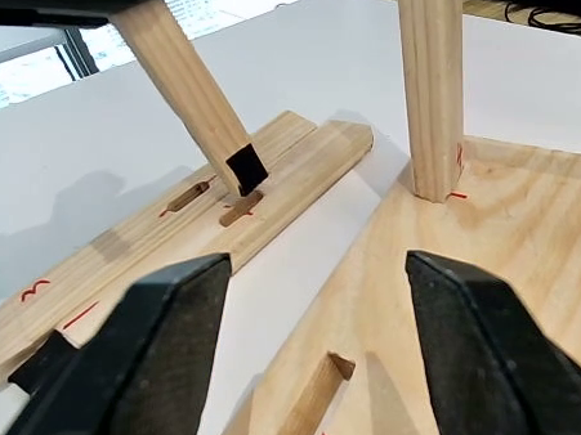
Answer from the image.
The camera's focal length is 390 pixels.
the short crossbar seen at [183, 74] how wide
2.6 cm
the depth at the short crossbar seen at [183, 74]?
18.1 cm.
